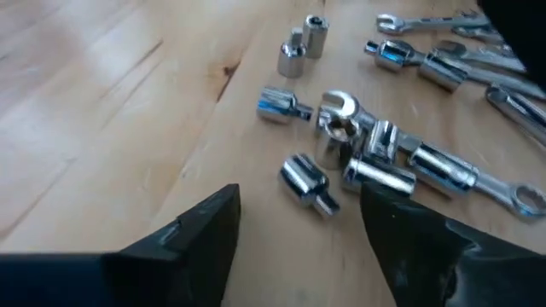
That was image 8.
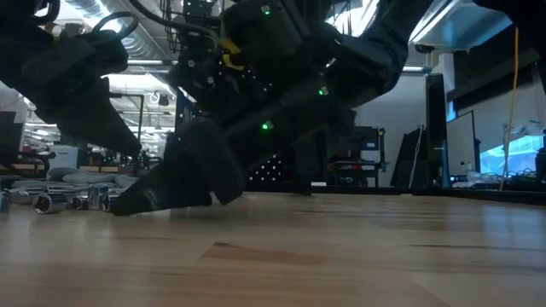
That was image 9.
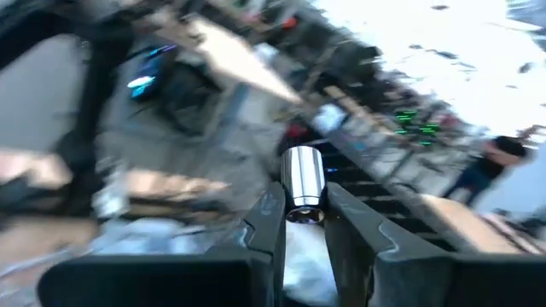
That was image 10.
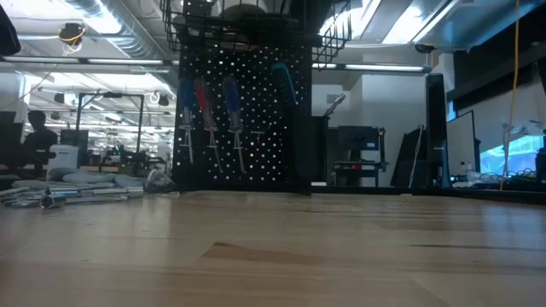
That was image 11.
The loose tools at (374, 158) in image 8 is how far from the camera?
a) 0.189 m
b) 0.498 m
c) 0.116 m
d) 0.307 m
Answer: c
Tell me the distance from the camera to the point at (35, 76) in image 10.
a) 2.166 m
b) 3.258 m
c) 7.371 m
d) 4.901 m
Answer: a
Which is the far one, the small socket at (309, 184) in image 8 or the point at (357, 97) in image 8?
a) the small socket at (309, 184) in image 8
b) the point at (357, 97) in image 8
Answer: b
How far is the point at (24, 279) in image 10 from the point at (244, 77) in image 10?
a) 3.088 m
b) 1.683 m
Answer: b
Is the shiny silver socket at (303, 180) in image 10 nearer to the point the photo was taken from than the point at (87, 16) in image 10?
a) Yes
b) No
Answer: a
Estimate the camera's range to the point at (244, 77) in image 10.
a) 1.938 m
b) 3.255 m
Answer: a
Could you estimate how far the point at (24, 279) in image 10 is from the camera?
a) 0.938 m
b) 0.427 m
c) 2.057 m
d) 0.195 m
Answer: b
